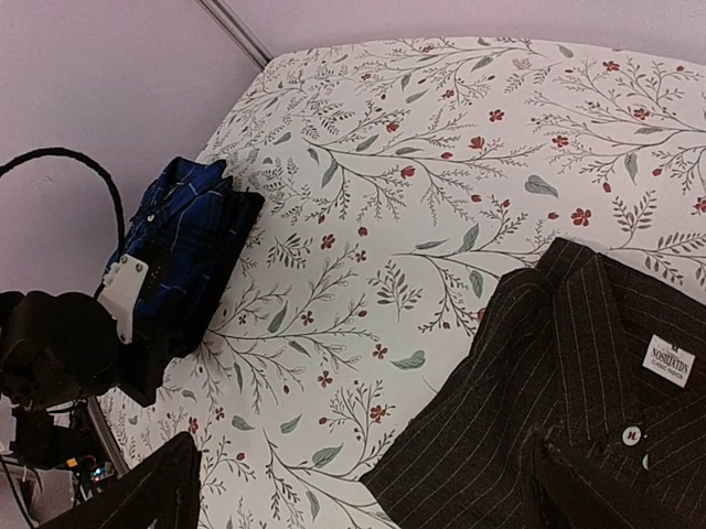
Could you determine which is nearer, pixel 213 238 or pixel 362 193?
pixel 362 193

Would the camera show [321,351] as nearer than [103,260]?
Yes

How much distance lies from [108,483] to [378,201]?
517 millimetres

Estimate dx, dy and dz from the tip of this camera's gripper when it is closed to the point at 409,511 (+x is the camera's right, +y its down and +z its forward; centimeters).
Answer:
(3.3, 10.5, 10.6)

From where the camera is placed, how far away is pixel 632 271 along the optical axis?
0.198 m

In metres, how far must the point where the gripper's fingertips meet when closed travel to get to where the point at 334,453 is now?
0.208

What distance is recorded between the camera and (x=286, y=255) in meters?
0.396

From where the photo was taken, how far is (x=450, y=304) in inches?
11.14

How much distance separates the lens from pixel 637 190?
0.781 ft

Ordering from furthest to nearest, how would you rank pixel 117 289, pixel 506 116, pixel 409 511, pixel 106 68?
pixel 106 68 > pixel 506 116 > pixel 117 289 > pixel 409 511

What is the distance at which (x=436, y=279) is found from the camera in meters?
0.299

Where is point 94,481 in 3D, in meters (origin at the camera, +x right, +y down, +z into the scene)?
(-0.368, 0.309, 0.379)

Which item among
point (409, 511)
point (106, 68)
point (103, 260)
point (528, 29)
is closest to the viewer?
point (409, 511)

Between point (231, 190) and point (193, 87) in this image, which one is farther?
point (193, 87)

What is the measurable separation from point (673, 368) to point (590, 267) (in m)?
0.084

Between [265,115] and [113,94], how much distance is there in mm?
283

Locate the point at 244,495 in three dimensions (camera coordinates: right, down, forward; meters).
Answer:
(-0.103, 0.217, 0.294)

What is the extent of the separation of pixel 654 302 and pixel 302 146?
1.380ft

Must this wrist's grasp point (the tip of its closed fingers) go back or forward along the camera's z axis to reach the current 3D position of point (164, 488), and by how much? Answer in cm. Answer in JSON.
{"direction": "back", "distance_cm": 2.1}

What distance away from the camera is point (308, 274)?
1.209ft

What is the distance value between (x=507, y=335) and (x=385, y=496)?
0.128 meters

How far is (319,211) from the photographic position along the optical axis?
1.310 feet

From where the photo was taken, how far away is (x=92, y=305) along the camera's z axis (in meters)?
0.212

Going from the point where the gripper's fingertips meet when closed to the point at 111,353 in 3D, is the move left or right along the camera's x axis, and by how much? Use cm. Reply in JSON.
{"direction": "left", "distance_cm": 16.3}

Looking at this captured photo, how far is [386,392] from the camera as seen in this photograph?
0.910 feet

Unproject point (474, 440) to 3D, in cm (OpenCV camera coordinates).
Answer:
(6.9, 10.2, 19.1)

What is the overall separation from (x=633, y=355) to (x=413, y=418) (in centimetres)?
15.9
